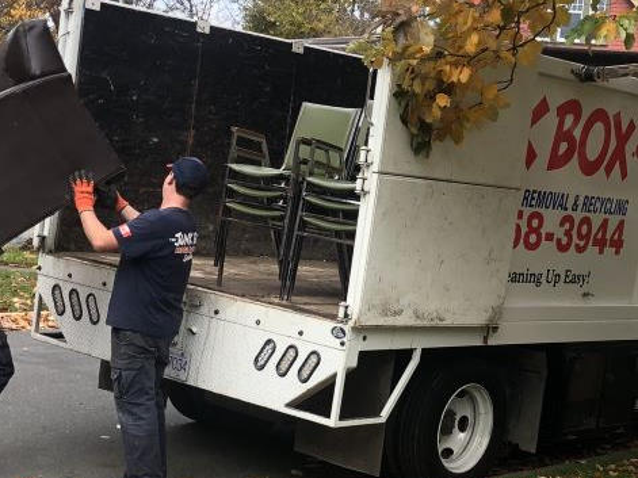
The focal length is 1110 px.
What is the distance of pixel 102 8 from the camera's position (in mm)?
6752

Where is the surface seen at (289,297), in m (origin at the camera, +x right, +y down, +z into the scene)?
(-0.16, 0.32, 6.14)

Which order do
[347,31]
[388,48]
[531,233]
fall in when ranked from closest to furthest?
[388,48] < [531,233] < [347,31]

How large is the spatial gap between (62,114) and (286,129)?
2709 millimetres

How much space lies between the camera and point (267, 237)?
8.29 meters

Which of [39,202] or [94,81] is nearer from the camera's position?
[39,202]

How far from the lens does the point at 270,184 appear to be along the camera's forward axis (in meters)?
6.89

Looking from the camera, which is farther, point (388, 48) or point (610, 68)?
point (610, 68)

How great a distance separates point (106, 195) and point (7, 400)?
8.19 feet

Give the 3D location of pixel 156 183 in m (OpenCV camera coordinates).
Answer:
(-1.07, -0.37, 7.35)

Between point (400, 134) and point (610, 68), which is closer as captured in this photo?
point (400, 134)

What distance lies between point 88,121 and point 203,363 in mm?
1424

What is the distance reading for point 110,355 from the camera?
6.49 m

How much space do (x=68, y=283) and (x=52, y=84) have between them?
1487 mm

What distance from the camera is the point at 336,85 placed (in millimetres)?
8461

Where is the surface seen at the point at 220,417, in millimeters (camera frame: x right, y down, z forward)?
(-698, 1266, 7919)

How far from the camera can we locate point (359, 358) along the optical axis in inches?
230

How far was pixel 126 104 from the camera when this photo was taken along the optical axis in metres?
7.08

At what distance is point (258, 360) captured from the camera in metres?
5.77

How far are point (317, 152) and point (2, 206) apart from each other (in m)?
2.66

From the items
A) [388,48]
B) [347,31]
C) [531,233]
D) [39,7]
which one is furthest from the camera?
[347,31]

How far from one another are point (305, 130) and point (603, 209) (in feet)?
7.05

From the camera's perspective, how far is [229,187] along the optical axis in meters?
6.87
